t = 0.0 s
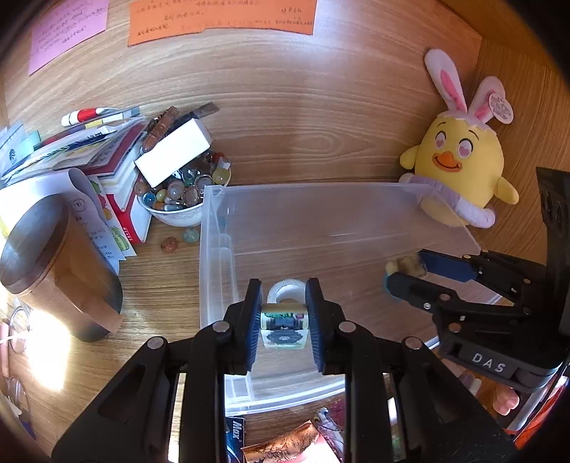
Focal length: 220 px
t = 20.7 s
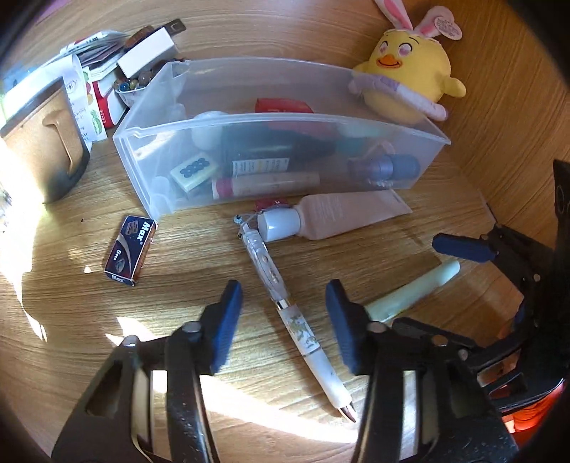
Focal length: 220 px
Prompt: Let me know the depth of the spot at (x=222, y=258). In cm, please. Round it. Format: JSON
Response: {"value_cm": 14}

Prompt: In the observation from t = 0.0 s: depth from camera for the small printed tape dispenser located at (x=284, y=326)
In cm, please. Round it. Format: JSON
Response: {"value_cm": 11}

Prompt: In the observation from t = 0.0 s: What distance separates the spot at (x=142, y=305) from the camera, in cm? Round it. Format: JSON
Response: {"value_cm": 17}

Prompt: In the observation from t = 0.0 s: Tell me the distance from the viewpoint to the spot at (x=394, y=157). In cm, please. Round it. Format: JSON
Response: {"value_cm": 33}

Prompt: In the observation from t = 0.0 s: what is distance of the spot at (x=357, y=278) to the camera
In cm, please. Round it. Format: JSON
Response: {"value_cm": 22}

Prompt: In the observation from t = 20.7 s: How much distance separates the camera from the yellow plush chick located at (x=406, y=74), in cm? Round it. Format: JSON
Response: {"value_cm": 21}

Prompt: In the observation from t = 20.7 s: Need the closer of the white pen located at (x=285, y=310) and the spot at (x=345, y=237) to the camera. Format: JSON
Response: {"value": "white pen located at (x=285, y=310)"}

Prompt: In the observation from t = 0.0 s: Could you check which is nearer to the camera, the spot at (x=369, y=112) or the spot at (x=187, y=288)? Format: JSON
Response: {"value": "spot at (x=187, y=288)"}

